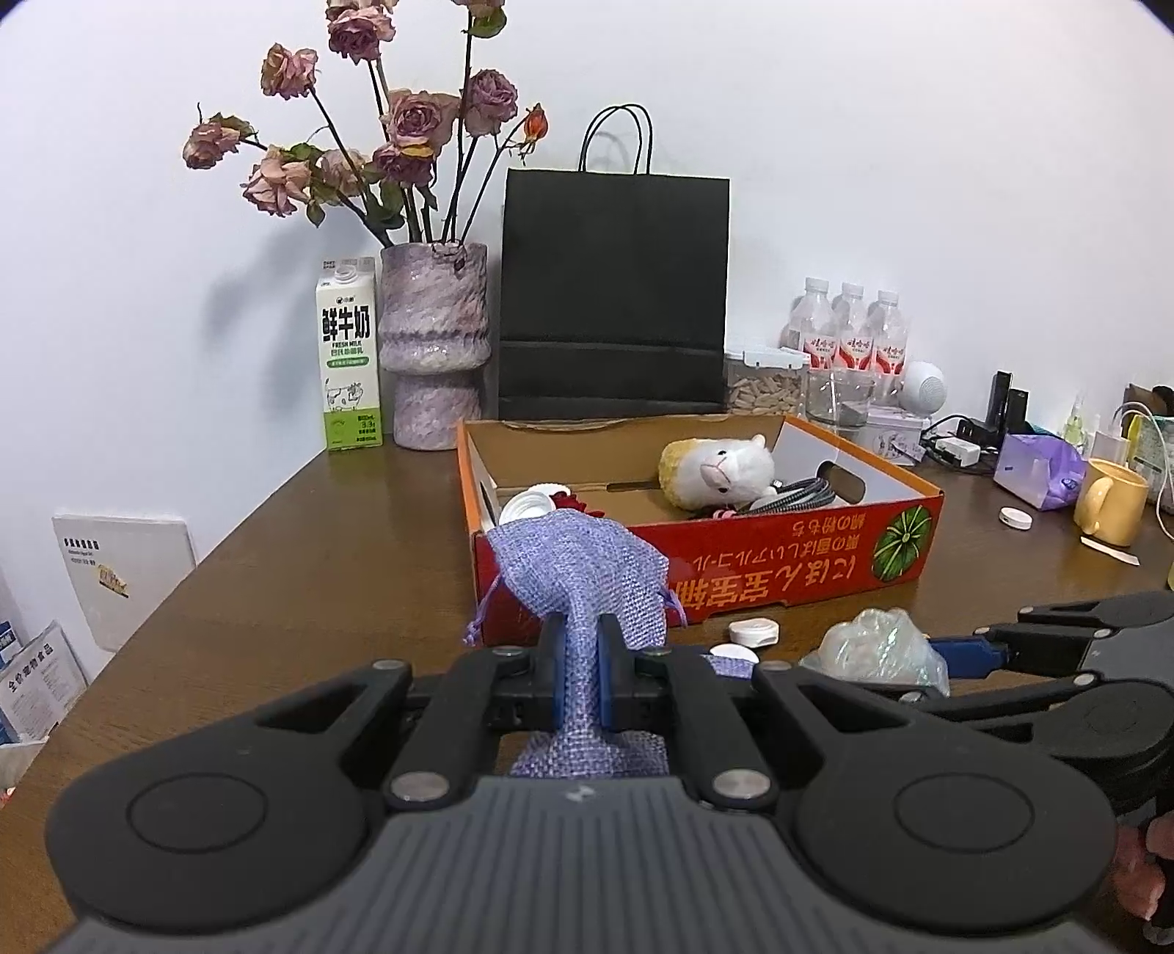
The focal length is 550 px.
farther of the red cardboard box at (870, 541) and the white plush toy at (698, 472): the white plush toy
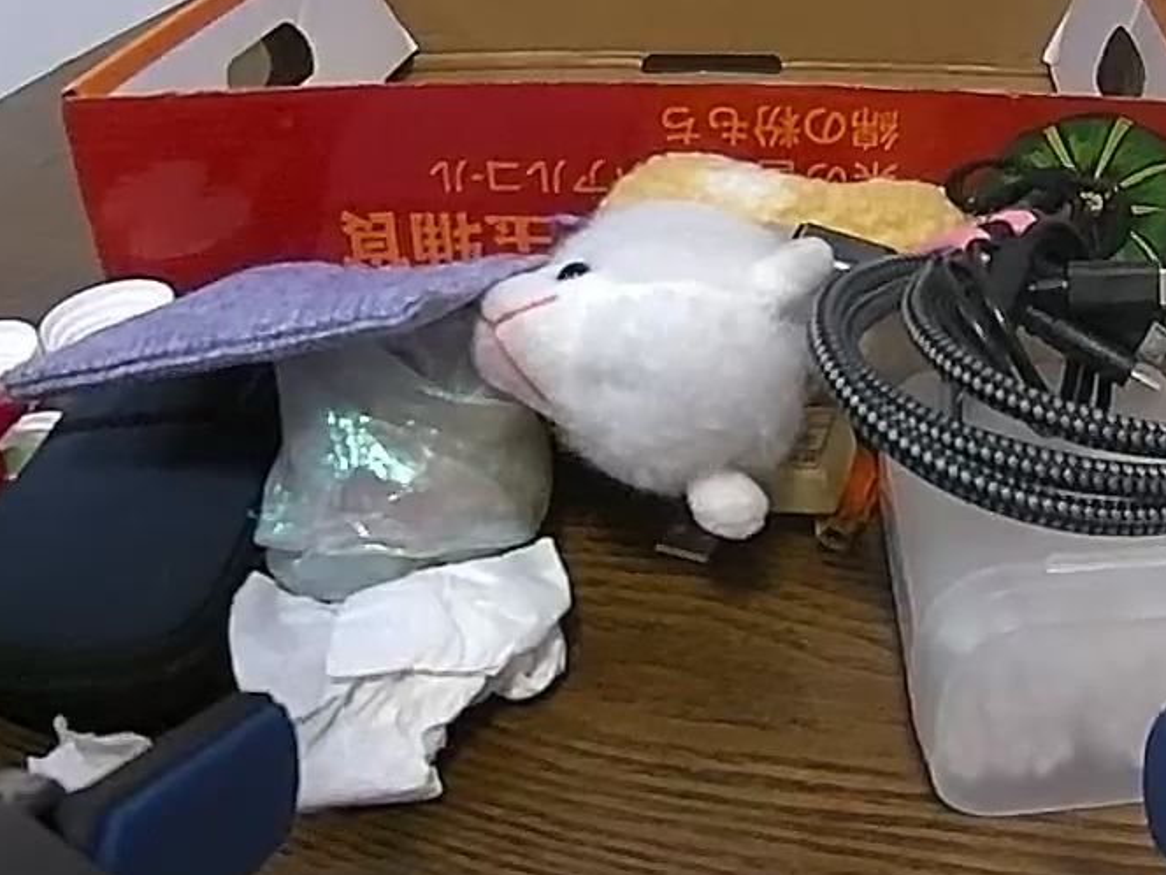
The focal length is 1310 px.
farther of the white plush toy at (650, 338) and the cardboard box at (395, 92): the cardboard box
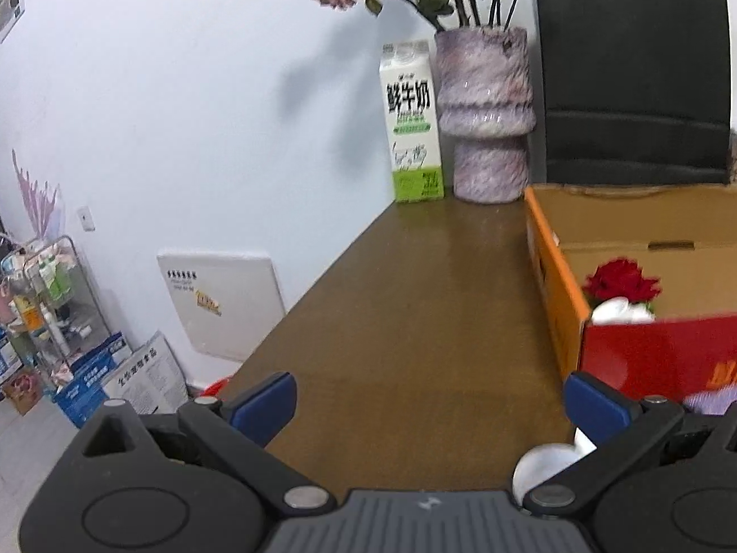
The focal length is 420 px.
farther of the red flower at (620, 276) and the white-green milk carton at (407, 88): the white-green milk carton
